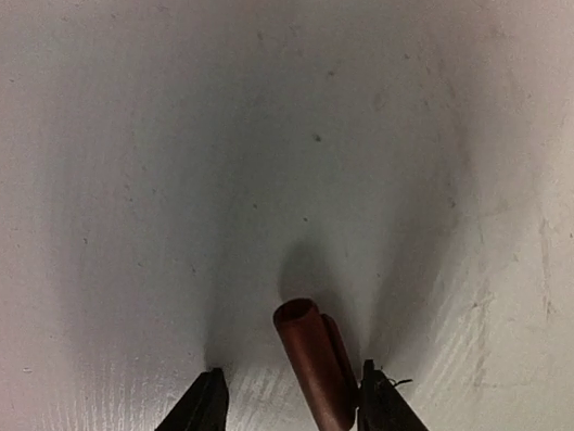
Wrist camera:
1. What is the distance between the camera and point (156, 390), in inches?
~3.8 in
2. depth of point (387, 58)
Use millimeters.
~74 mm
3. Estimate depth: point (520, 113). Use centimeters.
~7.8 cm
